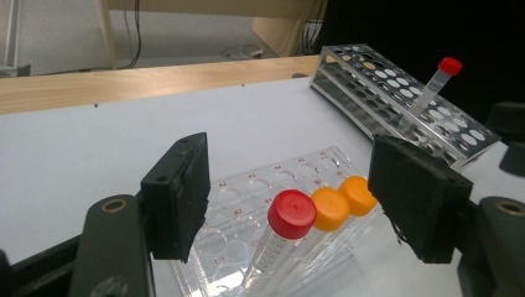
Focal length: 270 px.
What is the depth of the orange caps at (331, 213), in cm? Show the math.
True span ≈ 2.2 cm
Opposite edges: (328, 187), (334, 230)
Span in the image = √((334 - 328)² + (230 - 187)²) = 43 px
Distance = focal length · true span / span in the image = 270 · 2.2 / 43 = 13.8 cm
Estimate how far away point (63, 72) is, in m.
1.407
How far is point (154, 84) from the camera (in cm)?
40.1
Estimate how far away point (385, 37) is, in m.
1.225
